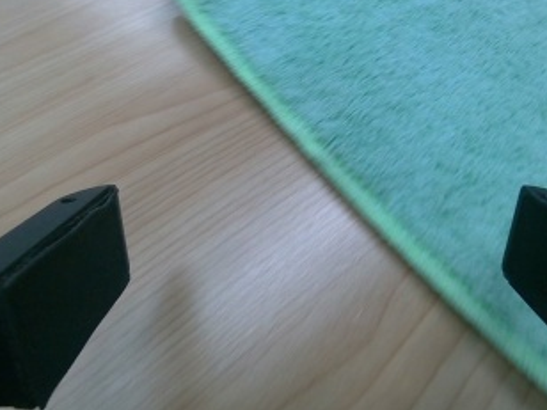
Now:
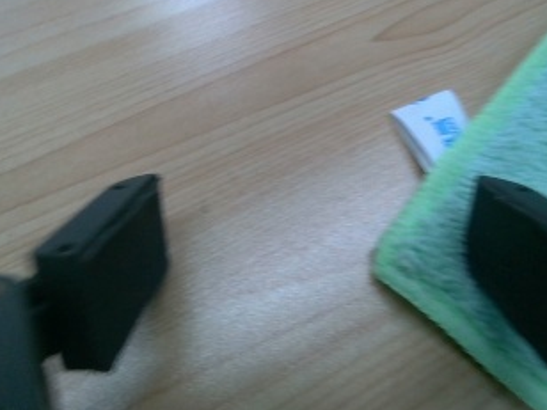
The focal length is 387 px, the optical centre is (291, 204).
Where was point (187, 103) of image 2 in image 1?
[73, 17]
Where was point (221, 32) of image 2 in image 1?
out of view
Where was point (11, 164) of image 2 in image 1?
out of view
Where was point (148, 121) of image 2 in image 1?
[44, 32]
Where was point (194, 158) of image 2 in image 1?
[80, 51]
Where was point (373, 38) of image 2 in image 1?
out of view
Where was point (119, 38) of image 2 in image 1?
out of view
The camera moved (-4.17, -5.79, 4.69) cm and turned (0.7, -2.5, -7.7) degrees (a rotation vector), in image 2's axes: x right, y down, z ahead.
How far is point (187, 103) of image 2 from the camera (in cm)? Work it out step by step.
In image 1: (73, 17)
Lens distortion: small
Without the rotation = (73, 17) rotated by (-0.7, 2.5, 7.7) degrees = (122, 1)
Parallax in y = 1 - 103 = -102 px
Pixels from centre = 1 - 204 = -203 px
Depth = (focal length · move down - pixels from centre · move ahead) / parallax = (387 · (-5.79) - (-203) · 4.69) / (-102) = (-2240.73 - (-952.07)) / (-102) = -1288.66 / (-102) = 12.6 cm
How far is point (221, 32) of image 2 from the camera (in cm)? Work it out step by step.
In image 1: out of view, so can't triangulate
Depth by eye ≈ 13.6 cm
